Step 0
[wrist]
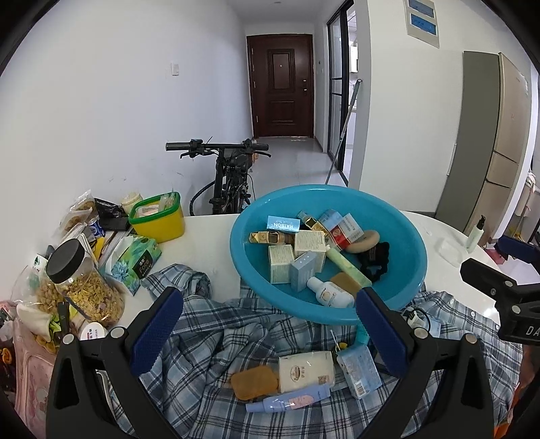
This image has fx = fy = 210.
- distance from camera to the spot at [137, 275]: 359mm
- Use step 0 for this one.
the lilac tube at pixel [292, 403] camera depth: 196mm
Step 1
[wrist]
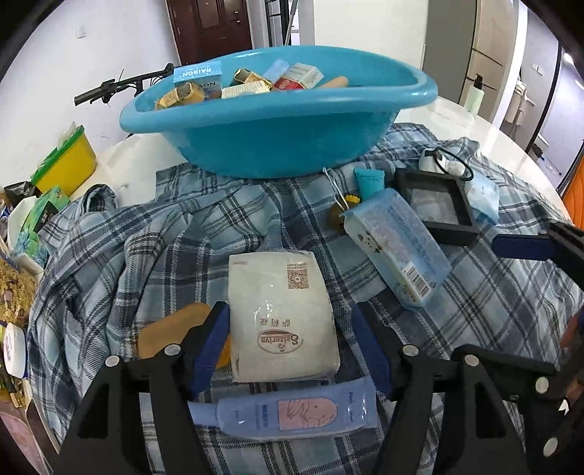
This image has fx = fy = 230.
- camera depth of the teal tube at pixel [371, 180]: 182mm
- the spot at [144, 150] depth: 281mm
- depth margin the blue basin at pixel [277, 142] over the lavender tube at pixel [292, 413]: 47mm
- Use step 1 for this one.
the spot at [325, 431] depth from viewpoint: 93mm
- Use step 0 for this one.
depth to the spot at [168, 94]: 907mm
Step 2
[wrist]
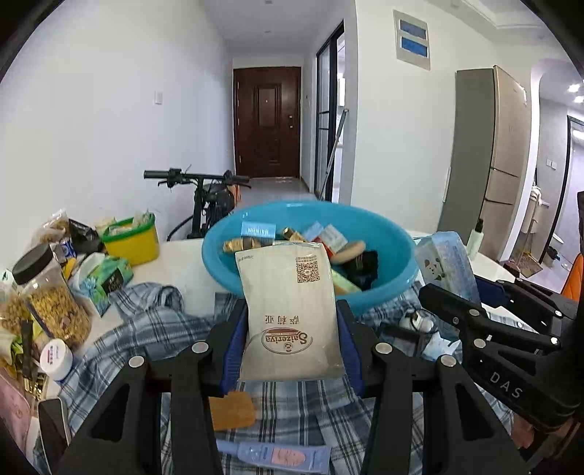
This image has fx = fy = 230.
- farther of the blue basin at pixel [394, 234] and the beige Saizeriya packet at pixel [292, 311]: the blue basin
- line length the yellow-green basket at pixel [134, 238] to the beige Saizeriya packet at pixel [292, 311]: 452mm
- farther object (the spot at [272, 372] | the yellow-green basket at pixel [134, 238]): the yellow-green basket at pixel [134, 238]
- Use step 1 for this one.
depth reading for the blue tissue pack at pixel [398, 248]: 125mm
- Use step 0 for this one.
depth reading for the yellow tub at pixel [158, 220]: 433mm
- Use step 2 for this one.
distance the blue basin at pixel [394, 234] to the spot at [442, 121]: 1731mm
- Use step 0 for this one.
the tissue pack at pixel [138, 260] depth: 366mm
